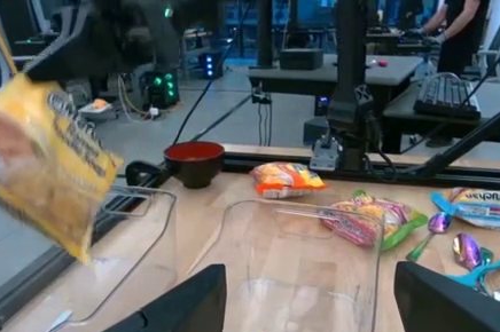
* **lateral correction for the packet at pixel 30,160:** Left
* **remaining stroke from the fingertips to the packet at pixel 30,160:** 7.8 in
